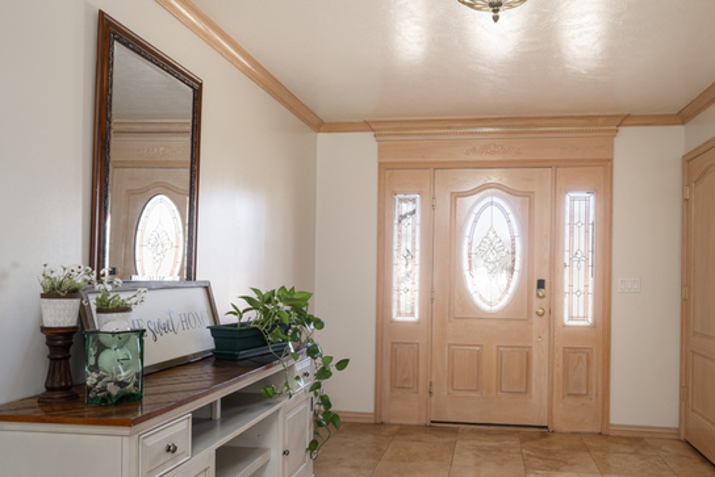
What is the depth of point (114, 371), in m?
1.757
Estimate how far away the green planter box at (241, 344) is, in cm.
284.6
